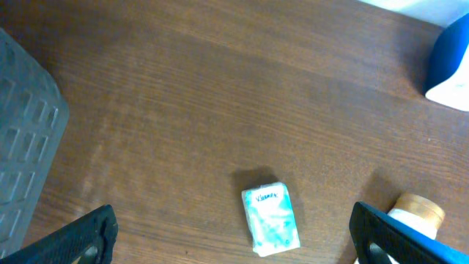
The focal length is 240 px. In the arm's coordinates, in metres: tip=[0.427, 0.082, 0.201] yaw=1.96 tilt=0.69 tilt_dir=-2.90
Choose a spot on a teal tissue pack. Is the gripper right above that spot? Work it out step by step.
Teal tissue pack: pixel (266, 199)
Where the gripper would land: (215, 196)
Offset right in the picture ≈ 0.059 m
Offset up in the picture ≈ -0.001 m
Picture right, in the arm's axes = (cos(yaw), sin(yaw)) = (cos(1.96), sin(1.96)) = (-0.379, 0.925)
Picture up, in the arm's axes = (-sin(yaw), cos(yaw)) = (-0.925, -0.379)
Move = offset right · picture right + offset up · picture up = 0.059 · (-0.379, 0.925) + (-0.001) · (-0.925, -0.379) = (-0.021, 0.055) m
New position = tip + move = (0.427, 0.082) + (-0.021, 0.055) = (0.406, 0.137) m
Length of the move = √((-0.021)² + 0.055²) = 0.059 m
Lined up (within 0.02 m)? 0.059 ≥ 0.02, so no
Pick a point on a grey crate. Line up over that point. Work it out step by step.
Grey crate: pixel (34, 114)
Where the gripper would land: (215, 196)
Offset right in the picture ≈ -0.171 m
Offset up in the picture ≈ 0.076 m
Picture right, in the arm's axes = (cos(yaw), sin(yaw)) = (cos(1.96), sin(1.96)) = (-0.379, 0.925)
Picture up, in the arm's axes = (-sin(yaw), cos(yaw)) = (-0.925, -0.379)
Move = offset right · picture right + offset up · picture up = -0.171 · (-0.379, 0.925) + 0.076 · (-0.925, -0.379) = (-0.005, -0.187) m
New position = tip + move = (0.427, 0.082) + (-0.005, -0.187) = (0.422, -0.105) m
Length of the move = √((-0.005)² + (-0.187)²) = 0.187 m
Lined up before moving (within 0.02 m)? 0.187 ≥ 0.02, so no
